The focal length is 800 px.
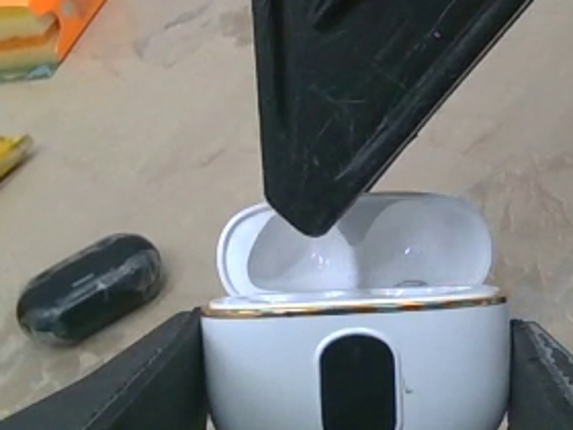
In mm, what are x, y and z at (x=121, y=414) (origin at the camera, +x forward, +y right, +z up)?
(101, -20, -24)

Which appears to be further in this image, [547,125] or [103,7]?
[103,7]

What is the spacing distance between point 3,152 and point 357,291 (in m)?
0.396

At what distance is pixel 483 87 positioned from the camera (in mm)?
427

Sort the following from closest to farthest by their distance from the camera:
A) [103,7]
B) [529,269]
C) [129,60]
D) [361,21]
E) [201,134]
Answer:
[361,21], [529,269], [201,134], [129,60], [103,7]

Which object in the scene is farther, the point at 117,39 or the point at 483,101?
the point at 117,39

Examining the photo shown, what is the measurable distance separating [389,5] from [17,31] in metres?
0.498

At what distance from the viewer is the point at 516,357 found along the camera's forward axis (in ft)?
0.427

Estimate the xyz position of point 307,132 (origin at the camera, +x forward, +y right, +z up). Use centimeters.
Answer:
(13.3, 0.4, 1.4)

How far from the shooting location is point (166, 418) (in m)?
0.120

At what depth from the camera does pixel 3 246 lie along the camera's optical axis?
0.445 meters

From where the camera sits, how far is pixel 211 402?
0.452ft

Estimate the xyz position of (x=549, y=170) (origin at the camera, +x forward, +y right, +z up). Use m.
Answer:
(0.364, 0.124, 0.021)

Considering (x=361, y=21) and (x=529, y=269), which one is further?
(x=529, y=269)

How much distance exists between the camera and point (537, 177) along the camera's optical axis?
0.364 meters

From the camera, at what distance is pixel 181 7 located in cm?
60.0

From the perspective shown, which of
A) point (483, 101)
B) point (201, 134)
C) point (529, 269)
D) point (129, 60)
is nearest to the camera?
point (529, 269)

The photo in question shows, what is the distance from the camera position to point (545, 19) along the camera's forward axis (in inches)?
17.99

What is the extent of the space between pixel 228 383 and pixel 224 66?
15.96 inches

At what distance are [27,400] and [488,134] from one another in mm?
246

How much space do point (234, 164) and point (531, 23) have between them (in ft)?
0.633

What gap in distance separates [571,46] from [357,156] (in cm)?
34.4

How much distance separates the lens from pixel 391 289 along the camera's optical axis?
13.5 cm
